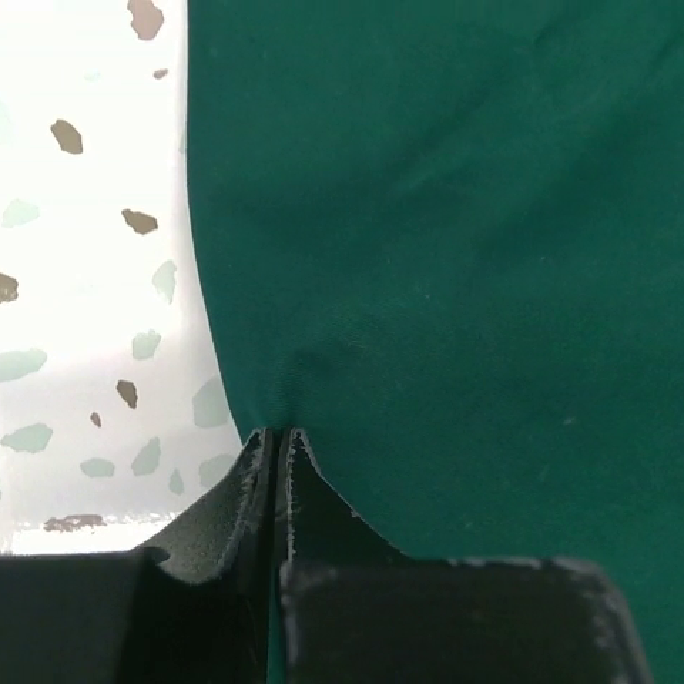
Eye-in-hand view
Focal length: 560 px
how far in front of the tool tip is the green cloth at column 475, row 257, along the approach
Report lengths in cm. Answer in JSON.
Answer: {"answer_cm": 7.2}
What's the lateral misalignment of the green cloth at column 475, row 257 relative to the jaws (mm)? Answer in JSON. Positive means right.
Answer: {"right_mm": 66}
